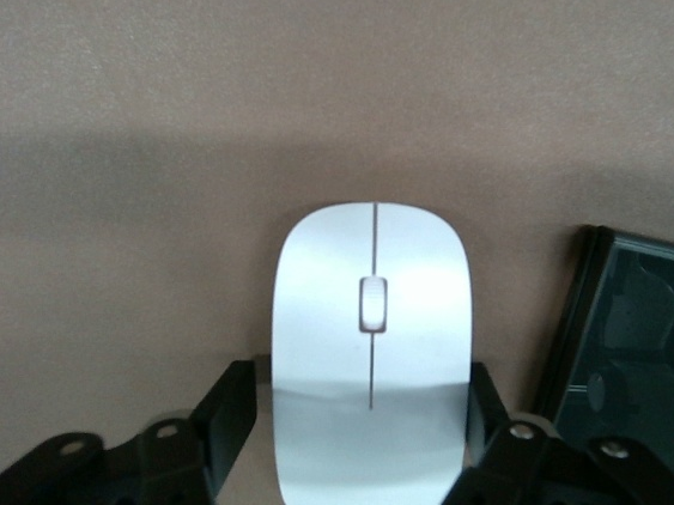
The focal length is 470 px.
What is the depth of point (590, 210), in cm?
14.4
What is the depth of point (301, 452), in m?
0.132
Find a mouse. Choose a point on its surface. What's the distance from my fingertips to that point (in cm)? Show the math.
Where the fingertips would meet: pixel (357, 398), depth ≈ 16.4 cm
Mouse: pixel (371, 320), depth ≈ 12.7 cm
Ahead = object depth − fingertip depth = 12.7 − 16.4 = -3.7 cm
Right of the fingertips ≈ 0.6 cm
Down from the fingertips ≈ -3.6 cm
Distance = √(ahead² + right² + down²) = √((-3.7)² + 0.6² + (-3.6)²) = 5.2 cm
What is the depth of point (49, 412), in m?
0.154
